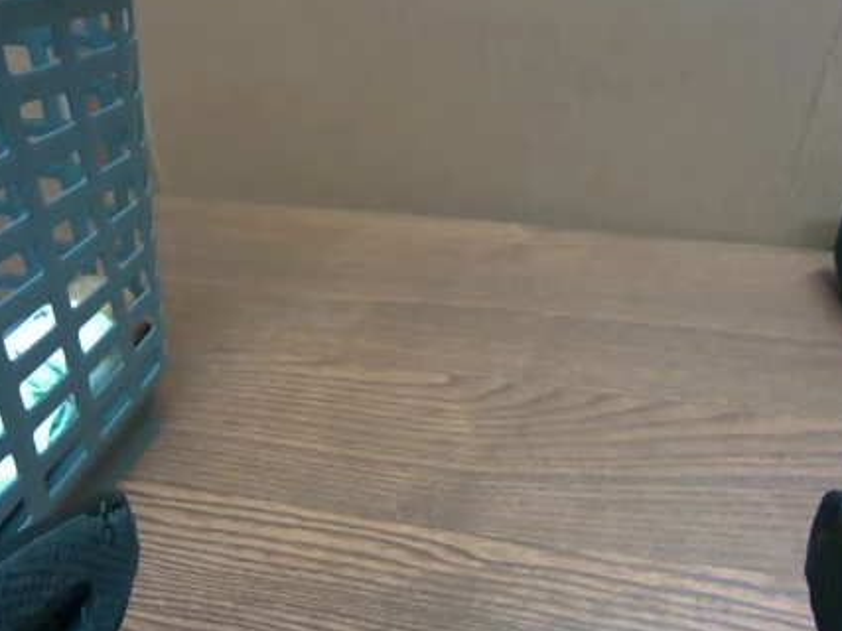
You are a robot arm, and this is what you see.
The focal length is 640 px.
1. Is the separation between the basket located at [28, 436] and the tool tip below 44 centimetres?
yes
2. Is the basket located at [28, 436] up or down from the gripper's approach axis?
down
